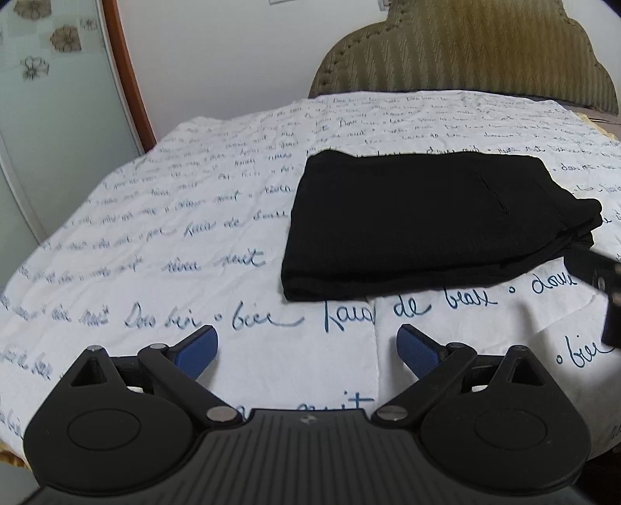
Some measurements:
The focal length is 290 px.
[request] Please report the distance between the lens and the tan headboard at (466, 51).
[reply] About 85.5 centimeters from the camera.
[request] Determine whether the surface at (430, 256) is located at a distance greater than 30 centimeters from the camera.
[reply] No.
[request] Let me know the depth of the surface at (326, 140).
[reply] Approximately 46.0 centimeters.
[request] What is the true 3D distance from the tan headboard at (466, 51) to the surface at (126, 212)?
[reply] Roughly 133.3 centimeters.
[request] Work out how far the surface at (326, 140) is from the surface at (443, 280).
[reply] 36.1 centimeters
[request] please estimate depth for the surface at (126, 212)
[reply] It's roughly 37.5 centimeters from the lens.
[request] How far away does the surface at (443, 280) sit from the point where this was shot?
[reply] Roughly 17.4 centimeters.
